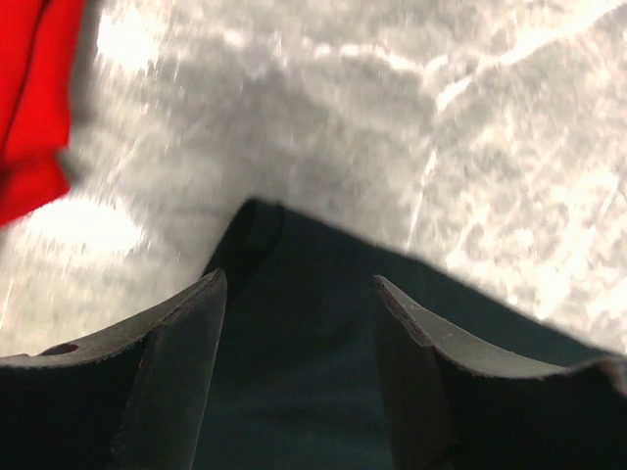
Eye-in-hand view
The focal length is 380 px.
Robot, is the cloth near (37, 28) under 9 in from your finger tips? yes
